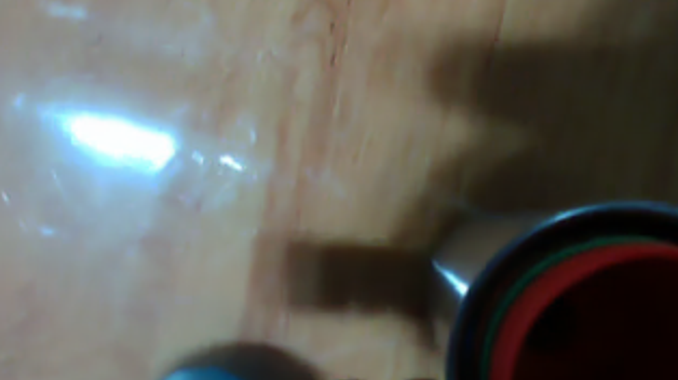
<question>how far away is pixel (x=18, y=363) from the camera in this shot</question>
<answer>393 mm.</answer>
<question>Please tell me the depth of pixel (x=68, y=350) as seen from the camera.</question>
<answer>394 mm.</answer>
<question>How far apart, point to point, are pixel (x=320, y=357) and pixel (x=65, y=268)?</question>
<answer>111 mm.</answer>
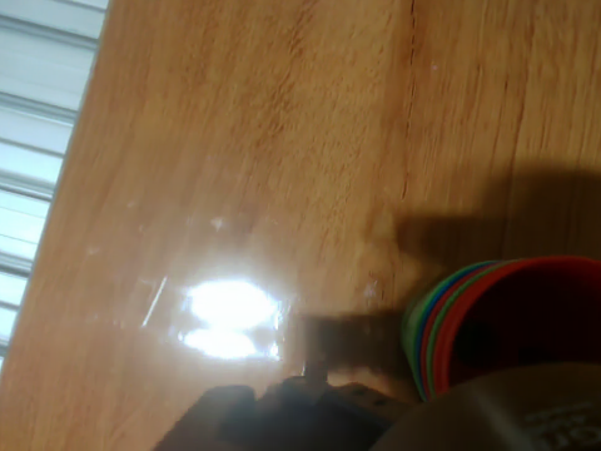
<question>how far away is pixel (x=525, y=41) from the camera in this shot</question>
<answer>336 mm.</answer>
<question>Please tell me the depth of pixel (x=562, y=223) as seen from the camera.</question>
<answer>326 mm.</answer>
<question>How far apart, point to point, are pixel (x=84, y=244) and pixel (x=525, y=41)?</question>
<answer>285 mm.</answer>
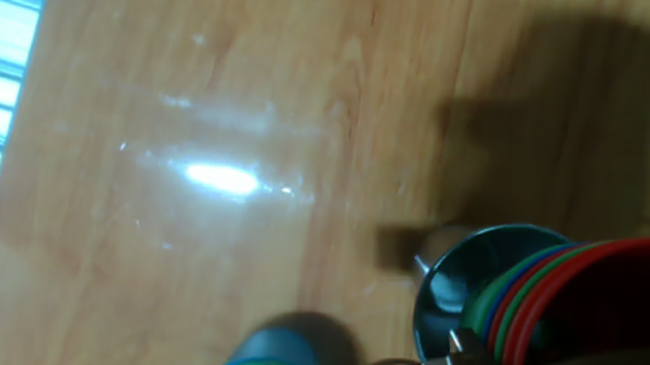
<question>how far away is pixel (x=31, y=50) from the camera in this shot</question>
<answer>410 mm.</answer>
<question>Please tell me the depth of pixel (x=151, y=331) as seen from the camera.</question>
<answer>417 mm.</answer>
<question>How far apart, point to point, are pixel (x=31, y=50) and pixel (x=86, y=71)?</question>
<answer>34 mm.</answer>
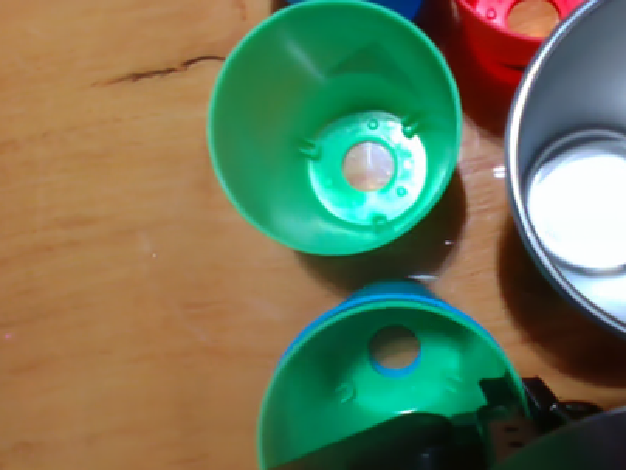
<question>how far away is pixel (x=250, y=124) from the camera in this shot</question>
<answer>244 mm.</answer>
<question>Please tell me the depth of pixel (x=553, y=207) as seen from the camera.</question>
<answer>283 mm.</answer>
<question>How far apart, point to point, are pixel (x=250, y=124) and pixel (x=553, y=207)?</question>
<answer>130 mm.</answer>
